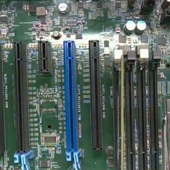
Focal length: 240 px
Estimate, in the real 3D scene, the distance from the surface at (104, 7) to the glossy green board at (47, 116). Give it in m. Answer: 0.104
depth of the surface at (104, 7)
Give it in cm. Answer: 20.7
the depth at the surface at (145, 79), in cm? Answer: 19.8
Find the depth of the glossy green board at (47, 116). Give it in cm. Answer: 20.2
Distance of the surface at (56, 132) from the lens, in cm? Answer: 20.0
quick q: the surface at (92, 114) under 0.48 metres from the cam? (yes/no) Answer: Yes
